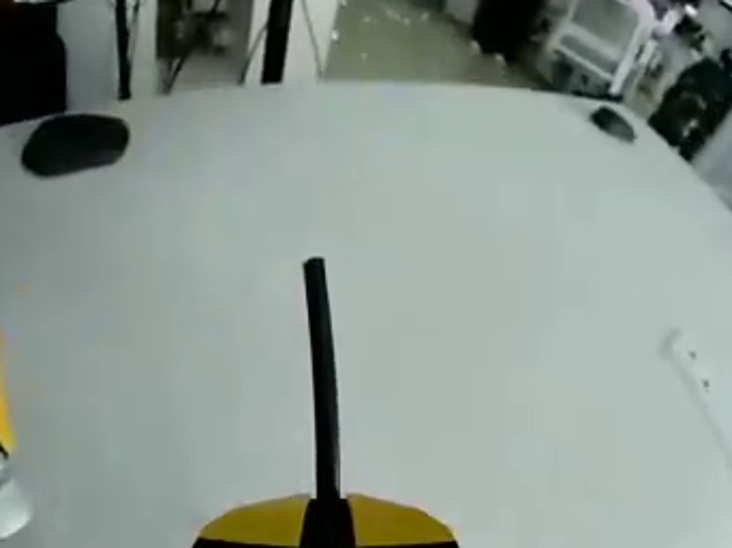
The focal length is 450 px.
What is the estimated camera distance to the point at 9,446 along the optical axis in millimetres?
104

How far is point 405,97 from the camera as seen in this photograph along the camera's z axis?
547 millimetres

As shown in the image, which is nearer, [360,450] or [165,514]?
[165,514]

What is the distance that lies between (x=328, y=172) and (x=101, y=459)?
300 mm

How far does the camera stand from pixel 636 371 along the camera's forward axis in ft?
1.137

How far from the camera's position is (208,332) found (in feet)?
0.870

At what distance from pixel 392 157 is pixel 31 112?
3.523 feet

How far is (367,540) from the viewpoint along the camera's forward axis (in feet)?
0.259

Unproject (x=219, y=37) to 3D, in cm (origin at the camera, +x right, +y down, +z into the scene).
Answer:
(-69.9, -118.9, 195.3)

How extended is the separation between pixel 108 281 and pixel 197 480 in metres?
0.147

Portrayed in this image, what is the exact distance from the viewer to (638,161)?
684 millimetres

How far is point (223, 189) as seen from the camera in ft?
1.151

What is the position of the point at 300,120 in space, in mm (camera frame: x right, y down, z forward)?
(-65, -159, 448)

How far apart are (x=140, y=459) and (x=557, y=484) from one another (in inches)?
10.07

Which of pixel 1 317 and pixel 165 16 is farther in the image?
pixel 165 16

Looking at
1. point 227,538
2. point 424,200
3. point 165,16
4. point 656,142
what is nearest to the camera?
point 227,538

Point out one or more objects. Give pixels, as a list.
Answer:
- cable [317, 367]

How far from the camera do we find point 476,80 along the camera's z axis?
272.0cm
